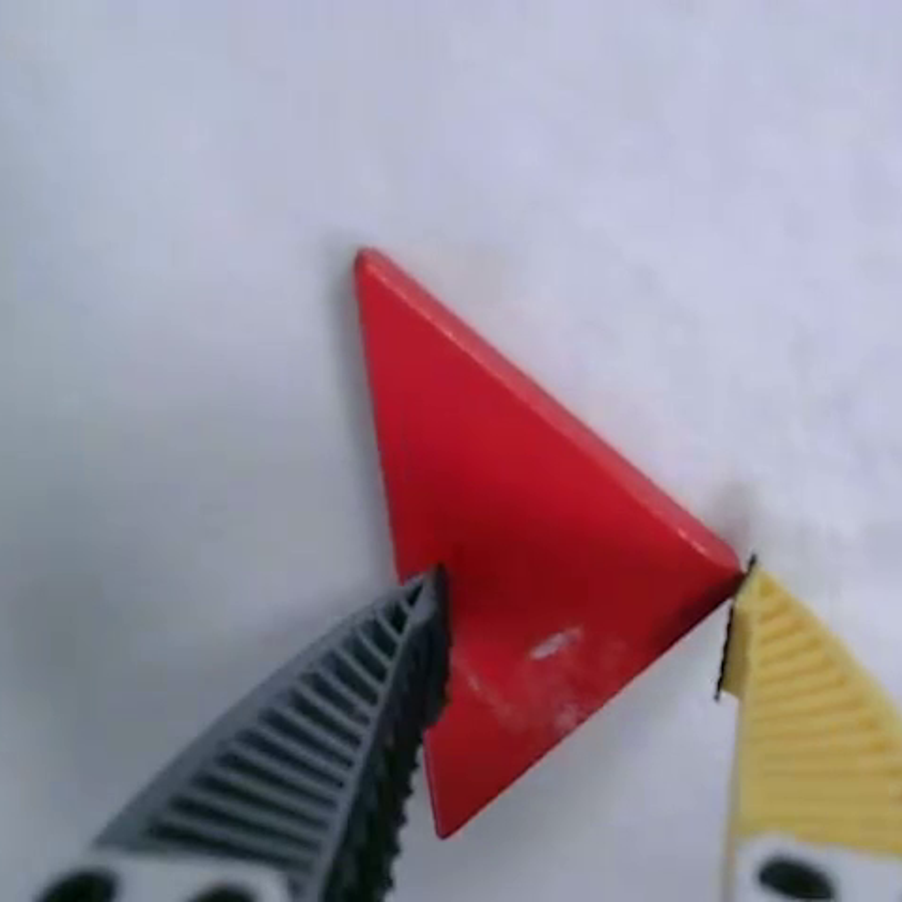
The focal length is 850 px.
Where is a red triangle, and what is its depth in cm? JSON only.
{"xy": [579, 572], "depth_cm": 11.8}
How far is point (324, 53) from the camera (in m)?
0.101
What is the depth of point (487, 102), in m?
0.102
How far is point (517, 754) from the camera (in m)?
0.131
